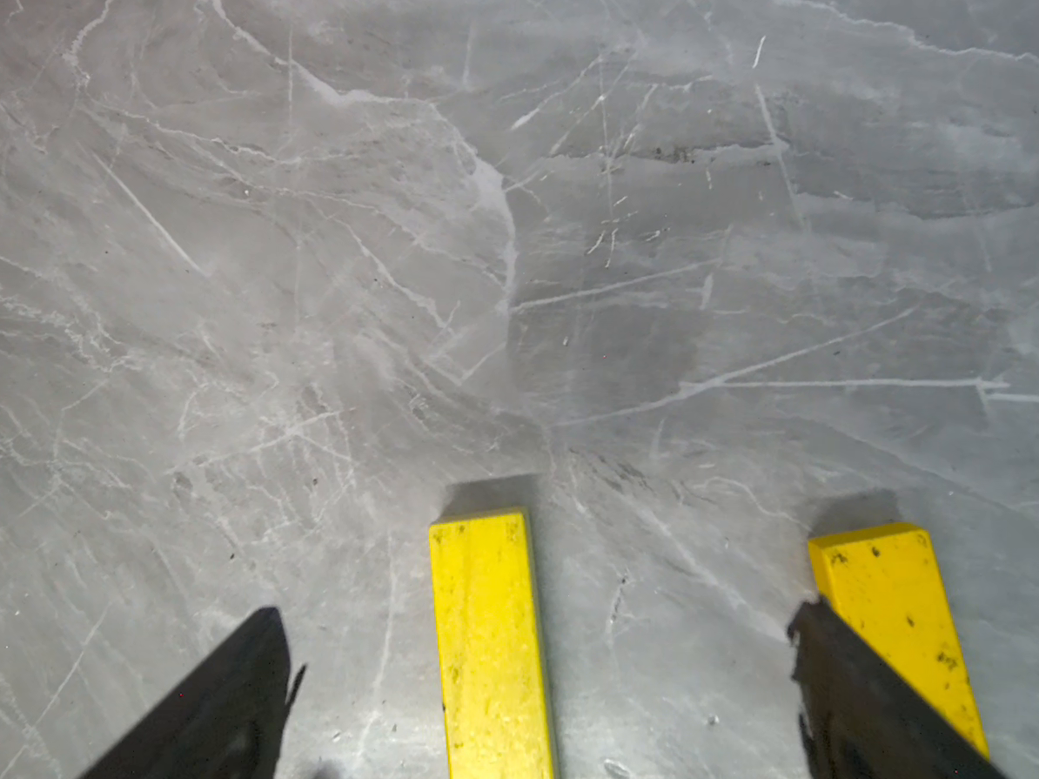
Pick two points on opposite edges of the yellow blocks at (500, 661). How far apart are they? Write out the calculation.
Real size ≈ 3.0 cm
Endpoints: (439, 667), (544, 657)
Size in the image = √((544 − 439)² + (667 − 657)²) = 105 px
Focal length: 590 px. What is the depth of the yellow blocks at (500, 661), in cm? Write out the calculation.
Distance = focal length × real size ÷ size in the image = 590 × 3.0 ÷ 105 = 16.9 cm
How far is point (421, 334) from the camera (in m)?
0.199
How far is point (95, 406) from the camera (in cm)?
20.6
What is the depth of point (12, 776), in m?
0.187
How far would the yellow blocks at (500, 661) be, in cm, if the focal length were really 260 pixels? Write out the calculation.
Distance = focal length × real size ÷ size in the image = 260 × 3.0 ÷ 105 = 7.4 cm
